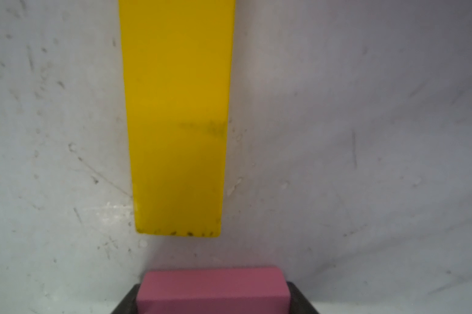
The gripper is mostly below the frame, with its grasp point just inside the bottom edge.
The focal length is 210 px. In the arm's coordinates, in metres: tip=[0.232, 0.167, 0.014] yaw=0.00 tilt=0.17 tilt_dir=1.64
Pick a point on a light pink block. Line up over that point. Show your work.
Light pink block: at (213, 312)
Going straight down, the gripper lands at: (213, 295)
Offset right in the picture ≈ 0.000 m
Offset up in the picture ≈ 0.005 m (measured in the arm's xy plane; from this camera angle, the point appears below the landing spot)
Picture right, in the arm's axes = (cos(yaw), sin(yaw)) = (cos(0.00), sin(0.00)) = (1.000, 0.000)
Picture up, in the arm's axes = (-sin(yaw), cos(yaw)) = (0.000, 1.000)
Move = offset right × picture right + offset up × picture up = 0.000 × (1.000, 0.000) + 0.005 × (0.000, 1.000) = (0.000, 0.005) m
Target = tip + move = (0.232, 0.167) + (0.000, 0.005) = (0.232, 0.172) m
Length of the move = √(0.000² + 0.005²) = 0.005 m
Lined up before the move (within 0.02 m)? 0.005 < 0.02, so yes
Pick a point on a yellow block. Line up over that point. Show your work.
Yellow block: at (176, 126)
Going straight down, the gripper lands at: (213, 295)
Offset right in the picture ≈ -0.011 m
Offset up in the picture ≈ 0.072 m
Picture right, in the arm's axes = (cos(yaw), sin(yaw)) = (cos(0.00), sin(0.00)) = (1.000, 0.000)
Picture up, in the arm's axes = (-sin(yaw), cos(yaw)) = (0.000, 1.000)
Move = offset right × picture right + offset up × picture up = -0.011 × (1.000, 0.000) + 0.072 × (0.000, 1.000) = (-0.011, 0.072) m
Target = tip + move = (0.232, 0.167) + (-0.011, 0.072) = (0.221, 0.239) m
Length of the move = √((-0.011)² + 0.072²) = 0.073 m
Lined up before the move (within 0.02 m)? 0.073 ≥ 0.02, so no
